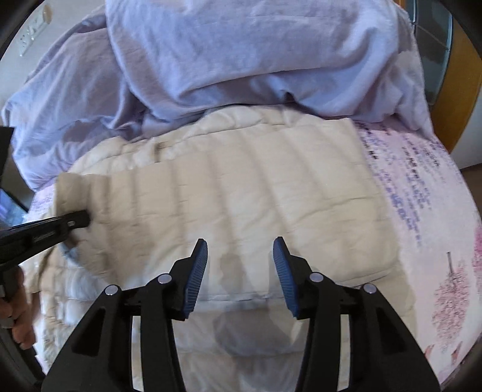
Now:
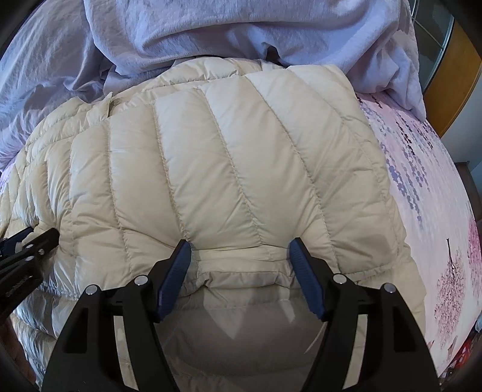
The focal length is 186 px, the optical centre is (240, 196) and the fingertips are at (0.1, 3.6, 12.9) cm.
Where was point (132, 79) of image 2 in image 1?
[169, 124]
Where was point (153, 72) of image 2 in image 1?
[188, 118]
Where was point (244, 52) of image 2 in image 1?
[266, 98]
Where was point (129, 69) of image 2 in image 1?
[167, 115]
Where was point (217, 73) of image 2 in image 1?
[245, 122]
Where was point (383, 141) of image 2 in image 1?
[387, 170]
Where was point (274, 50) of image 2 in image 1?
[291, 95]
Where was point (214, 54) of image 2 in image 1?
[241, 103]
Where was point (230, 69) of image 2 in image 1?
[256, 118]
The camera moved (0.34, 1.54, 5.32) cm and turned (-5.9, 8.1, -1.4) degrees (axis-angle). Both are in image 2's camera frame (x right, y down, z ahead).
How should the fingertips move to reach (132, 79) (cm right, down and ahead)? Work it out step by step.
Same point in image 1: (169, 124)
Lens distortion: too large to triangulate
Depth ≈ 19.3 cm
Right of the camera ≈ -15.5 cm
Down from the camera ≈ -16.7 cm
From the fingertips = (right, down, depth) − fingertips = (-15.5, -16.7, 19.3) − (0.1, 3.6, 12.9) = (-15.6, -20.3, 6.4) cm
Would the fingertips close on that exact spot? no
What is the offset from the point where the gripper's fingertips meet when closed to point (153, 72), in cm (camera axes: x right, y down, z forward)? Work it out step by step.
Same point in image 1: (188, 118)
Lens distortion: too large to triangulate
Depth ≈ 19.3 cm
Right of the camera ≈ -12.0 cm
Down from the camera ≈ -17.1 cm
From the fingertips = (right, down, depth) − fingertips = (-12.0, -17.1, 19.3) − (0.1, 3.6, 12.9) = (-12.1, -20.7, 6.4) cm
Would the fingertips close on that exact spot? no
